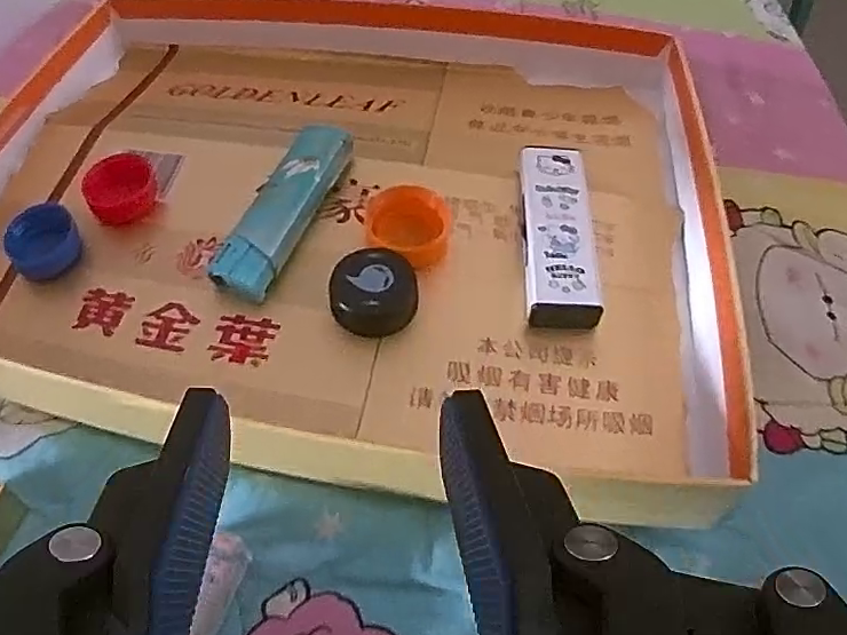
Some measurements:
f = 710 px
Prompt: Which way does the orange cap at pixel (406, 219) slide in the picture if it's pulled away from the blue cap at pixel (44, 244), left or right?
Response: right

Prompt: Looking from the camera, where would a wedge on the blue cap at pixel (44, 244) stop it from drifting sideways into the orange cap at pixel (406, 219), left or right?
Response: right

